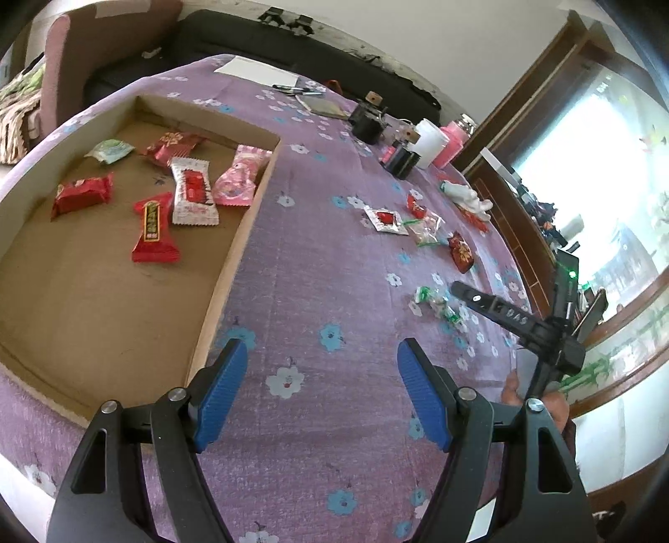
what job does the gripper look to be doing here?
It looks like it's collecting wrapped sweets off the table into a box.

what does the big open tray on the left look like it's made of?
It looks like brown cardboard.

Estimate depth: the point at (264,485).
about 0.109 m

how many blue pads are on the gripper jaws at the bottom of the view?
There are two, one on each jaw.

